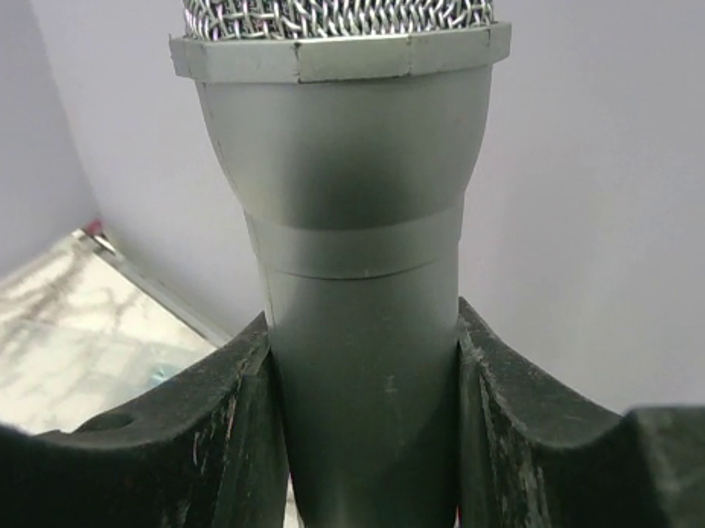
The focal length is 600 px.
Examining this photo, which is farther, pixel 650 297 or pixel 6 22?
pixel 6 22

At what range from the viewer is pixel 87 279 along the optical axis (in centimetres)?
64.5

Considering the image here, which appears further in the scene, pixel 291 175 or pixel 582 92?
pixel 582 92

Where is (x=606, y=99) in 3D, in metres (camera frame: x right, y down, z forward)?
(0.117, -0.075, 0.262)

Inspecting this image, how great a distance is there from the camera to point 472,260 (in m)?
0.37

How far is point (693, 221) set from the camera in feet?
0.89

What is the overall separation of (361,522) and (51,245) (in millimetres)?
654

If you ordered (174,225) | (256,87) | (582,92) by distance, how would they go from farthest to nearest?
(174,225), (582,92), (256,87)

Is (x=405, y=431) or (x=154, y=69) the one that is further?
(x=154, y=69)

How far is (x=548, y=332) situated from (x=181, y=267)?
40.6cm

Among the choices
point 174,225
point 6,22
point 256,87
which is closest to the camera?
point 256,87

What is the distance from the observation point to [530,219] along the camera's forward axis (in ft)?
1.07

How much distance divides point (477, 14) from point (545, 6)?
207mm

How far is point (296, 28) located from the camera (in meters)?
0.07

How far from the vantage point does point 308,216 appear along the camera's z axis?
82mm

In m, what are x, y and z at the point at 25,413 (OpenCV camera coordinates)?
(-0.284, 0.129, 0.546)

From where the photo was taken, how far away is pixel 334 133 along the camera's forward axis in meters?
0.07

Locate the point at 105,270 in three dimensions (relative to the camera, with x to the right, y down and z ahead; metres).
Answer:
(-0.261, 0.006, 0.656)

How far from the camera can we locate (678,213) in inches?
10.75

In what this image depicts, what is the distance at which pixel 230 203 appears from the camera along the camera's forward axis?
19.86 inches

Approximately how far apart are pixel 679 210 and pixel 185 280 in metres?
0.49

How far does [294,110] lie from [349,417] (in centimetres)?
5.1

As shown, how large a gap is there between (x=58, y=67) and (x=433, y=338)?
1.857ft
